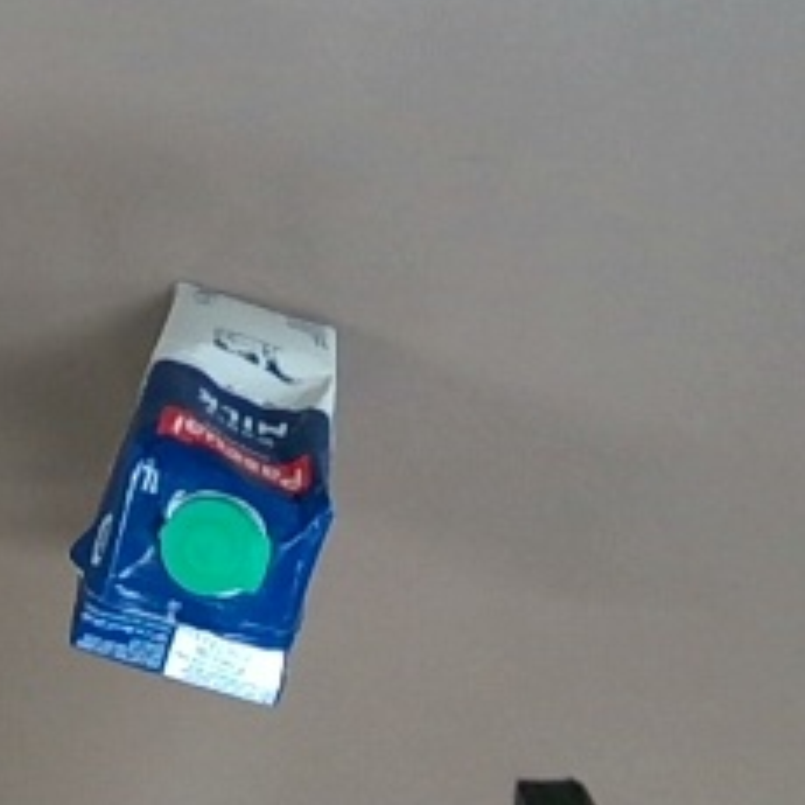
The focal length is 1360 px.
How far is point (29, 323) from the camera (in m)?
0.622
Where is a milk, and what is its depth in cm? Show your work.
Position in the image: (215, 505)
Endpoints: (117, 460), (327, 530)
Size in the image = √((327 - 117)² + (530 - 460)²) = 221 px
Physical size ≈ 7.2 cm
Distance = focal length · physical size / size in the image = 1360 · 7.2 / 221 = 44.3 cm
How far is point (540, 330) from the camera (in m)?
0.614
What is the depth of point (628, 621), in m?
0.646
